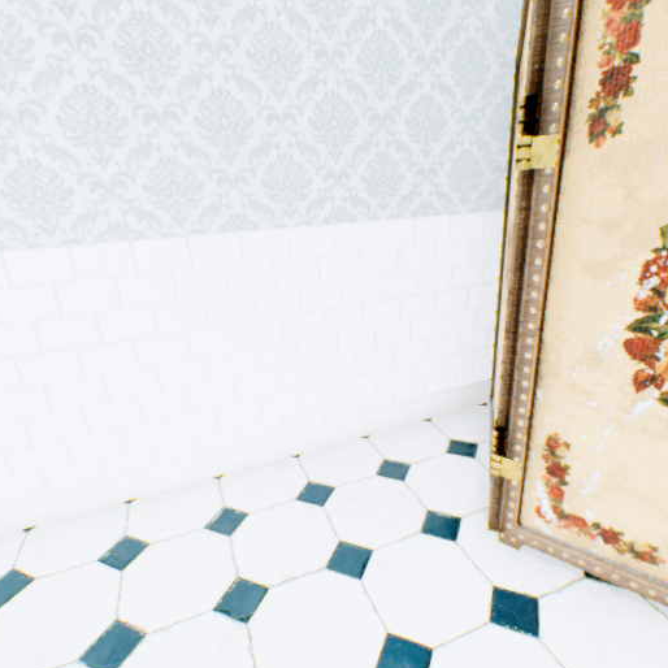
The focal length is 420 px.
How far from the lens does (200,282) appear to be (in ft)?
5.99

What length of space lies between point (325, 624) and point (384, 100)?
2.08 meters

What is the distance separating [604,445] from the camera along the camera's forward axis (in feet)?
4.13

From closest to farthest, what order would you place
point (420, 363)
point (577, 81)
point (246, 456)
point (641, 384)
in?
point (577, 81) < point (641, 384) < point (246, 456) < point (420, 363)

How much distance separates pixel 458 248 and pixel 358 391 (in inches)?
37.1

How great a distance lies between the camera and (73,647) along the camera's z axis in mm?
1295

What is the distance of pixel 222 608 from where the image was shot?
1.39 m

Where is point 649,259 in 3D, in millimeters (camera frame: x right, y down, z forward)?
(810, -189, 1073)

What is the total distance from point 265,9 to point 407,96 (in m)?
0.68

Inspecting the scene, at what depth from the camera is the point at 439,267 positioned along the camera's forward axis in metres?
2.24

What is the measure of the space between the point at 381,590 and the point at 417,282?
1.45 m

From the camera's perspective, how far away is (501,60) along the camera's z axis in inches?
80.6

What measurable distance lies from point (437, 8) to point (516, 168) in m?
1.18

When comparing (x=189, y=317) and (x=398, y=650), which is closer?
(x=398, y=650)

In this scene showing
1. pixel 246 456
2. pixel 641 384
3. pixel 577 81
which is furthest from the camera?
pixel 246 456

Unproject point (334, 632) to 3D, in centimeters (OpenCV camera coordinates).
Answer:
(0, 96, 129)

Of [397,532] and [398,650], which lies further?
[397,532]

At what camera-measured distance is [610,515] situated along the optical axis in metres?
1.31

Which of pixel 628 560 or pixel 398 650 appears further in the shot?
pixel 628 560

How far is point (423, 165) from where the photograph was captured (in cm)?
205

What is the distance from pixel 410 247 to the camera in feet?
7.04

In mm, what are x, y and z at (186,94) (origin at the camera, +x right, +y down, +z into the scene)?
(-559, -905, 1627)

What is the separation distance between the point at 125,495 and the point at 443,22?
2.61m
